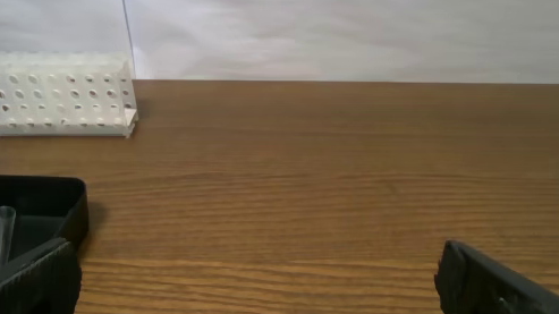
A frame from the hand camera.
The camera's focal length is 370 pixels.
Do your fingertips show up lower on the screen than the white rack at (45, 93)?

Yes.

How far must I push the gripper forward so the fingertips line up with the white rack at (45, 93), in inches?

About 13.7 inches.

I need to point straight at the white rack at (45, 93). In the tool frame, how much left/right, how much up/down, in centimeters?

26.3 centimeters to the left / 8.0 centimeters down.

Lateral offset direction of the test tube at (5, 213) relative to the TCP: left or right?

Left.

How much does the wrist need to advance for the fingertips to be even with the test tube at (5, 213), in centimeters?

About 19.8 centimeters.

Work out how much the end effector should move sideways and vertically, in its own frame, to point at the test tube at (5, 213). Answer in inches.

9.5 inches to the left / 5.7 inches down.

